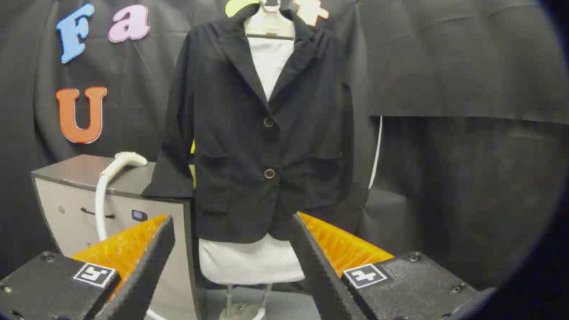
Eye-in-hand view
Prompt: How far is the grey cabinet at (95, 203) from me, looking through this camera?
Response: 397 mm

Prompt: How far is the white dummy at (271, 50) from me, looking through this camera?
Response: 481 mm

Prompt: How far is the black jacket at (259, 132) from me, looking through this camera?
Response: 478 mm

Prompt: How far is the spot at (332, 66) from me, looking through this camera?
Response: 517 mm

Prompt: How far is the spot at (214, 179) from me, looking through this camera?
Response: 471 mm

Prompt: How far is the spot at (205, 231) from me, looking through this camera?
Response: 477 mm

